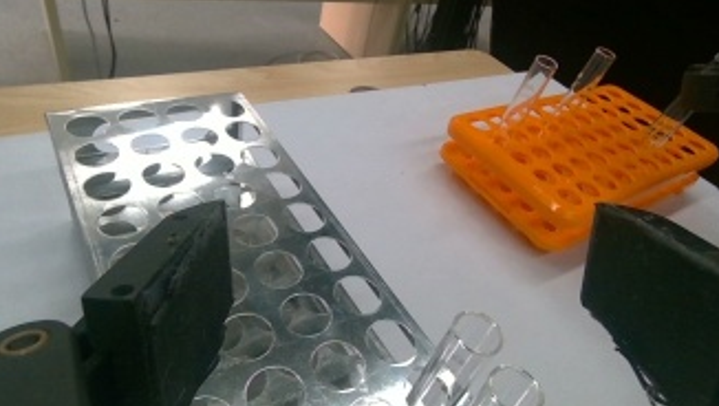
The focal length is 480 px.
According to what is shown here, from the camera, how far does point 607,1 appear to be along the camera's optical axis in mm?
1141

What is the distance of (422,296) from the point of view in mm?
292

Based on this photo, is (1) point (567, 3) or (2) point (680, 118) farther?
(1) point (567, 3)

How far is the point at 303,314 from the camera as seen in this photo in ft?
0.573

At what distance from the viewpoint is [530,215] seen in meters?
0.340

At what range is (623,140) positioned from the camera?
40.4 cm

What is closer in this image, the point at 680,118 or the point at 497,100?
the point at 680,118

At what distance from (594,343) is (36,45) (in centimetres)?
205.1

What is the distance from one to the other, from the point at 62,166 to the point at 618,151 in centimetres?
38.4

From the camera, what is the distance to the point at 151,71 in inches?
69.52

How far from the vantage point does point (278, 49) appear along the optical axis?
2129 millimetres

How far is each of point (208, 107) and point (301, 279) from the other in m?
0.129

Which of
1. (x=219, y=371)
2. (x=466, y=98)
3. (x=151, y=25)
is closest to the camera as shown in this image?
(x=219, y=371)

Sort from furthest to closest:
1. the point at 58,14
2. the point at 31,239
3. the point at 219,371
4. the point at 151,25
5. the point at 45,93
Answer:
1. the point at 151,25
2. the point at 58,14
3. the point at 45,93
4. the point at 31,239
5. the point at 219,371

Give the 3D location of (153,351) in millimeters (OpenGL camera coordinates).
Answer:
(-28, -20, -65)

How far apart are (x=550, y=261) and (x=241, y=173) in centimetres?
23.1

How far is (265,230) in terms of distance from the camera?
20.3 cm

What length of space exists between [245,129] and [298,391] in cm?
15.2

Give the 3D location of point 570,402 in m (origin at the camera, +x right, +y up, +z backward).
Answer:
(0.115, -0.109, -0.256)

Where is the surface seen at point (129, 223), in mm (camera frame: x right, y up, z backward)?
(-92, -8, -190)

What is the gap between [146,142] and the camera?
0.756 feet

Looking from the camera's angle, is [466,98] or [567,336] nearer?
[567,336]

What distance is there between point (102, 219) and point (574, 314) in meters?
0.276
